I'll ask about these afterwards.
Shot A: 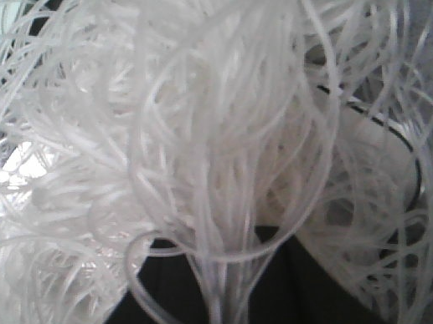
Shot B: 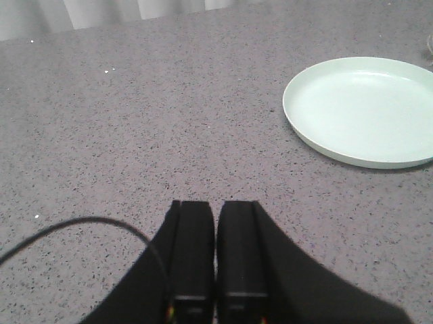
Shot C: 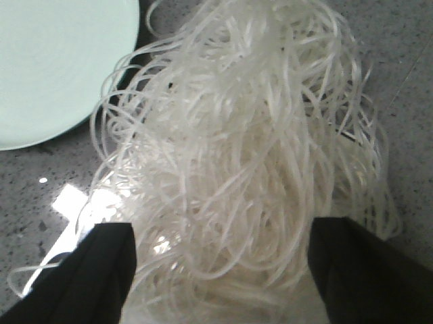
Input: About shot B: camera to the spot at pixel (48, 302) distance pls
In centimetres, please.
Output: Estimated at 25.8 centimetres.
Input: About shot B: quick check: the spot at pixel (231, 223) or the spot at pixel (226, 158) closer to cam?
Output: The spot at pixel (231, 223), by the look of it.
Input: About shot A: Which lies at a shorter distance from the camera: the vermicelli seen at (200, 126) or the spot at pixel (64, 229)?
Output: Pretty sure it's the vermicelli seen at (200, 126).
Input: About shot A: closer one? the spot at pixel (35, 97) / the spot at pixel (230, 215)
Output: Should be the spot at pixel (230, 215).
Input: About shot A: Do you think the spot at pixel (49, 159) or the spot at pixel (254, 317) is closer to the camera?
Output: Looks like the spot at pixel (254, 317).
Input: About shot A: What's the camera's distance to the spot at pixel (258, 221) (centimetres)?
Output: The spot at pixel (258, 221) sits about 12.2 centimetres away.
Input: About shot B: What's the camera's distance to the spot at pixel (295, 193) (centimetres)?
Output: The depth is 30.7 centimetres.
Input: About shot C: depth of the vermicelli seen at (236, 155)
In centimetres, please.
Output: Looks like 17.5 centimetres.
